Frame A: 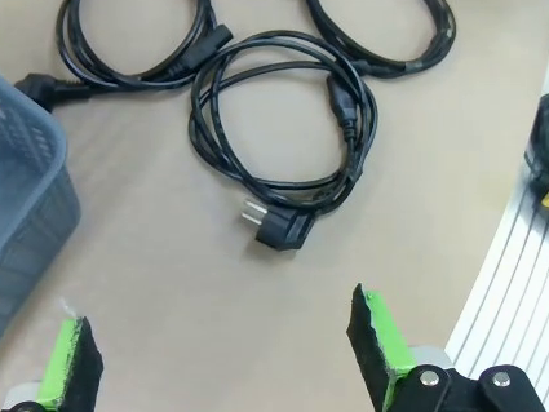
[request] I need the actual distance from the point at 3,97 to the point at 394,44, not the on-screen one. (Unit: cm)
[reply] 36.3 centimetres
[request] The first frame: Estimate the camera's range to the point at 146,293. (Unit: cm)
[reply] 33.4 centimetres
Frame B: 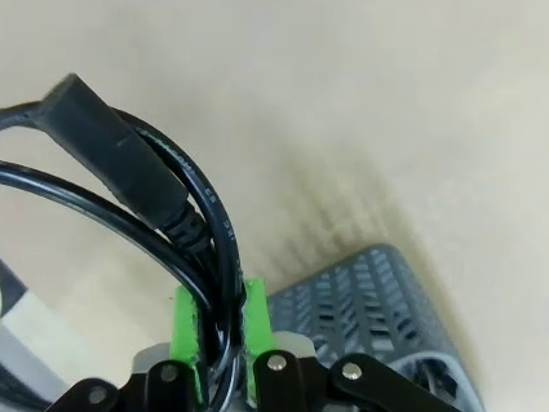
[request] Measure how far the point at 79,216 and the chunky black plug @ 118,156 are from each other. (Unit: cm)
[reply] 25.7 centimetres
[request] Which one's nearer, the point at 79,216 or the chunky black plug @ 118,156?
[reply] The chunky black plug @ 118,156
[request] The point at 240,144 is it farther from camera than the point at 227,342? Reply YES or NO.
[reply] YES
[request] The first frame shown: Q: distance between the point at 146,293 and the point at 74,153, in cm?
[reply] 12.6 centimetres
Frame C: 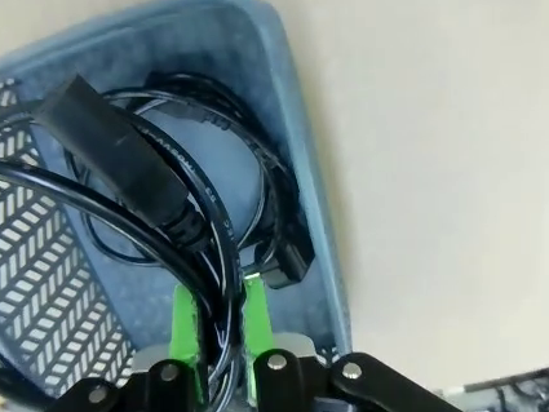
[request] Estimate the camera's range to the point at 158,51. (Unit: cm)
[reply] 28.8 centimetres
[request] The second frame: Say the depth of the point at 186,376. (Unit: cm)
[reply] 10.4 centimetres
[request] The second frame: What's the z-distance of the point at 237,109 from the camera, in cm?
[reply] 30.2 centimetres
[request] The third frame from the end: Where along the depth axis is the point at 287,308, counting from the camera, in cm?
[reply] 35.6 centimetres
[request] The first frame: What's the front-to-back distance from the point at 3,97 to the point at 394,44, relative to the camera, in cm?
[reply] 21.6 centimetres
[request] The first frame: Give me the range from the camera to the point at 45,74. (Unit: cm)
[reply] 33.5 centimetres
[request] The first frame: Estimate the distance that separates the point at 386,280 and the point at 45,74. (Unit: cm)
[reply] 32.7 centimetres
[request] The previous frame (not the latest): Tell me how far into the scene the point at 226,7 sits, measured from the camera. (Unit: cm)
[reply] 26.9 centimetres
